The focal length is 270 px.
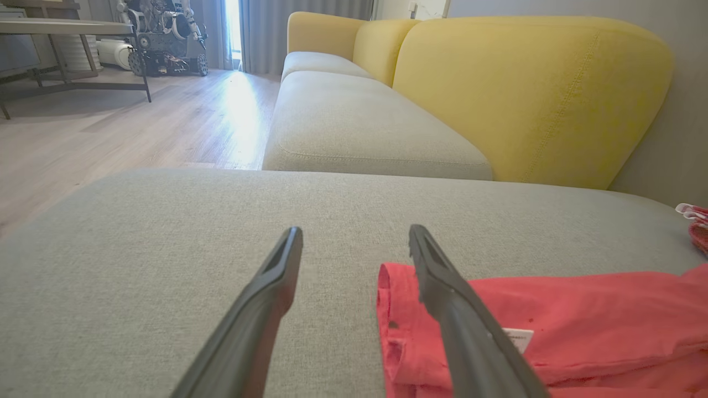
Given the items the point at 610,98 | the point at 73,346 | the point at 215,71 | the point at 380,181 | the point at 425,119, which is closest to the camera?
the point at 73,346

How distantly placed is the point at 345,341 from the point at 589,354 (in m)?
0.17

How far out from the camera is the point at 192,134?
56.87 inches

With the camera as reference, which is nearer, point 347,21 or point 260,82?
point 347,21

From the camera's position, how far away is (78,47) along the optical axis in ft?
6.91

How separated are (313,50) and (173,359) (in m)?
2.89

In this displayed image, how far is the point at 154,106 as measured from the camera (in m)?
1.74

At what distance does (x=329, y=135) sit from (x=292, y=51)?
242.4 cm

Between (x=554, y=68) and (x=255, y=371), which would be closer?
(x=255, y=371)

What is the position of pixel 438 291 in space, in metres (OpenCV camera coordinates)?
(0.024, 0.023, 0.077)

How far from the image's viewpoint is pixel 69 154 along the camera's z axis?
109.6 cm

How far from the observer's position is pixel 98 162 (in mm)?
1076

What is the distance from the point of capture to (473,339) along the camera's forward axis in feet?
0.20

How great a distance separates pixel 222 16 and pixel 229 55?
387 millimetres

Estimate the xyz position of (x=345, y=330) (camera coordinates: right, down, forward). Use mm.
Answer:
(-6, 86, 192)

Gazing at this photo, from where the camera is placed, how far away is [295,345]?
0.18 meters

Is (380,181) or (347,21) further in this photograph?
(347,21)

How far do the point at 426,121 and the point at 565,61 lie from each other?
35.4 cm

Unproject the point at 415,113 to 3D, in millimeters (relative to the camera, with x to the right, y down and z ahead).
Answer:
(200, -318, 883)

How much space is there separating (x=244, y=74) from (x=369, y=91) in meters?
2.68

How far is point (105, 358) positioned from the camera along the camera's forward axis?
15.9 centimetres

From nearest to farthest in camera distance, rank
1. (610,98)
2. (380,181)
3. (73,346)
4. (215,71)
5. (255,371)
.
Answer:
(255,371) < (73,346) < (380,181) < (610,98) < (215,71)

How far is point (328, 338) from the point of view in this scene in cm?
18.7
